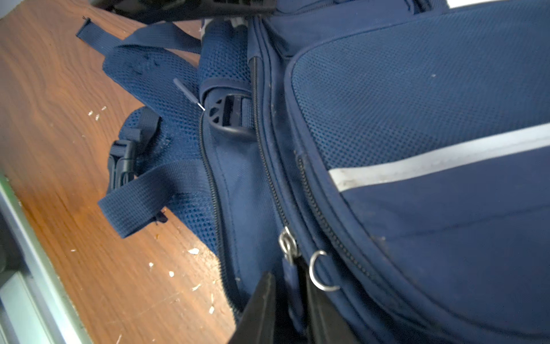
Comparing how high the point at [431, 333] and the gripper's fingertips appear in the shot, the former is lower.
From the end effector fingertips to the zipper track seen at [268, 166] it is 52 millimeters.
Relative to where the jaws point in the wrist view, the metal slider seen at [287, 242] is 20 millimeters up.
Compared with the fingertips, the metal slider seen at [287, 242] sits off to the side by 4 millimeters to the right.
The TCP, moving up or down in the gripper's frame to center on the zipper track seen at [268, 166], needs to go 46 millimeters up.
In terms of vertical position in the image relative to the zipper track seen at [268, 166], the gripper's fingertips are further down.
